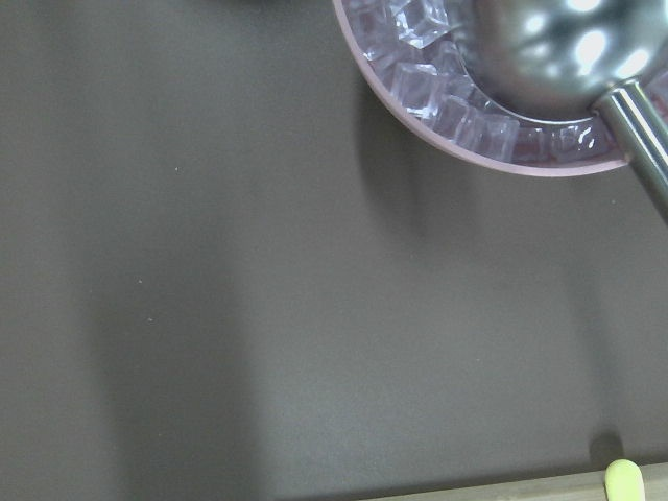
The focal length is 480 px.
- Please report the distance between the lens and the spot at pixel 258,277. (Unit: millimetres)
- About 307 mm.
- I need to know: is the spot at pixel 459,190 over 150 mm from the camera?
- Yes.
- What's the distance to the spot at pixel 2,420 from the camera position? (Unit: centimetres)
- The depth is 30.9 cm.
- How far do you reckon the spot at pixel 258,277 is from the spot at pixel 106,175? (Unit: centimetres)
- That's roughly 11.5 cm.
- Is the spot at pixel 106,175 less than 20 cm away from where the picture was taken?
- No.
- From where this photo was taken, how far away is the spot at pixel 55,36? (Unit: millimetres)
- Roughly 302 mm.
